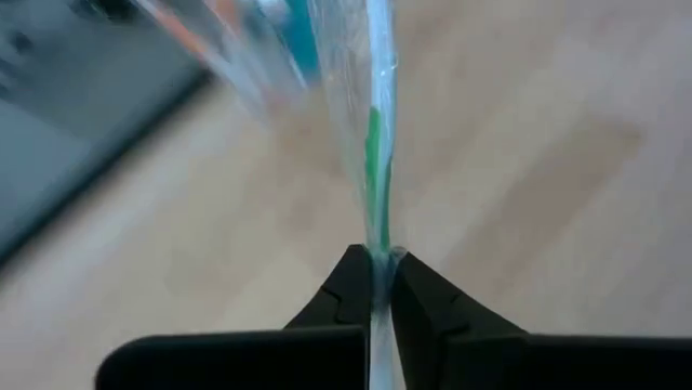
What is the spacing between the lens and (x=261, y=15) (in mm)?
281

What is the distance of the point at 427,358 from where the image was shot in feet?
0.215

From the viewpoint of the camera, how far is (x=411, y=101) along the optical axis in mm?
297

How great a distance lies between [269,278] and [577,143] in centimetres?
25.1

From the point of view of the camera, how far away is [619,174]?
0.782 feet

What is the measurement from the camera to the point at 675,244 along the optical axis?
0.217 meters

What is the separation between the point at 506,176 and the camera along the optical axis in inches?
10.12

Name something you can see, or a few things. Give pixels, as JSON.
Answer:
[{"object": "wrapped toothbrush", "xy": [375, 184]}]

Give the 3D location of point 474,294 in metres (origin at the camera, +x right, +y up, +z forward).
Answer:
(0.085, -0.064, 0.236)

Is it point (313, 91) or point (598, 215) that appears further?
point (313, 91)

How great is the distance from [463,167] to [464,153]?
0.039 feet

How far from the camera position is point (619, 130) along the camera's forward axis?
0.248 m

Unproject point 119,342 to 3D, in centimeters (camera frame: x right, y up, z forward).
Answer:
(-19.0, -11.9, 28.8)

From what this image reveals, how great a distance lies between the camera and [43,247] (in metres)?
0.341

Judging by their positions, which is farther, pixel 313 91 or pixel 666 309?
pixel 313 91

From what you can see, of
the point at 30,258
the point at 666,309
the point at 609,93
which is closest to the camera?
the point at 666,309

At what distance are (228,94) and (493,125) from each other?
0.818 ft

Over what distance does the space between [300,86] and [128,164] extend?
192mm
